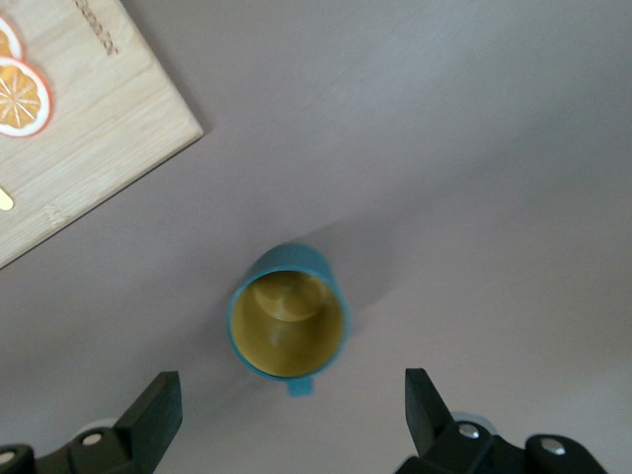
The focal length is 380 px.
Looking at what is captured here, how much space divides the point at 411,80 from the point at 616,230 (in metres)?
0.231

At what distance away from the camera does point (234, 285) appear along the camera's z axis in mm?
345

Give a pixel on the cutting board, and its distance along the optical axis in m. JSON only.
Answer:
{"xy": [89, 167], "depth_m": 0.311}

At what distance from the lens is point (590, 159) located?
333mm

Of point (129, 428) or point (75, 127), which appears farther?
point (75, 127)

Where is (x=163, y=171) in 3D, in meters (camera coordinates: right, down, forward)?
(-0.134, -0.058, 0.328)

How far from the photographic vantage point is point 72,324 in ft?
1.138

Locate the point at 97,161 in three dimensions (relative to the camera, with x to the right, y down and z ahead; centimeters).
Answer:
(-18.1, -6.3, 31.1)

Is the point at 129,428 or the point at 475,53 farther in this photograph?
the point at 475,53

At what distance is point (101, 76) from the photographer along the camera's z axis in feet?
0.984

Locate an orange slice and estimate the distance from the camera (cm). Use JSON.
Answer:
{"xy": [21, 97], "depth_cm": 29.9}

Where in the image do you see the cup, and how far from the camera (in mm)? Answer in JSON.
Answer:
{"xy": [287, 324], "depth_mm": 340}

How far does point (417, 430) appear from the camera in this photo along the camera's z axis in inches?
5.18

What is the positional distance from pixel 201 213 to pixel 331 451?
0.856 ft

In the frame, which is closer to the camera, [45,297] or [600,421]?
[45,297]

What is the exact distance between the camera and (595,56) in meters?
0.320

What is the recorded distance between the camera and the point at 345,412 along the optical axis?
1.203 feet

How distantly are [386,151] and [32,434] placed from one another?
42.5 centimetres

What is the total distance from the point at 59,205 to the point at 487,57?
0.379 metres

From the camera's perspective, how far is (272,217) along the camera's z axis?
0.336 m
